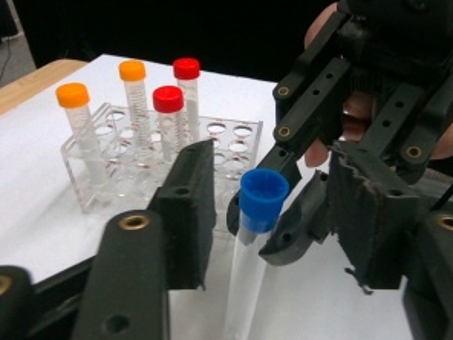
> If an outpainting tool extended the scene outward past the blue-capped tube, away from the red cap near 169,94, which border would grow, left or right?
Right.
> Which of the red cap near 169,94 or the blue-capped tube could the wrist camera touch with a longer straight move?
The red cap.
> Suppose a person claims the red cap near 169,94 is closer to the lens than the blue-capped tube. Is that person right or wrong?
Wrong.
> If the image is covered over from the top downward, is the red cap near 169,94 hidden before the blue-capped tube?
Yes.
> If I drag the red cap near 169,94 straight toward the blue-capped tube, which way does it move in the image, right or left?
Right.
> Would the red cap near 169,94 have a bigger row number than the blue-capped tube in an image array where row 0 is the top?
No.
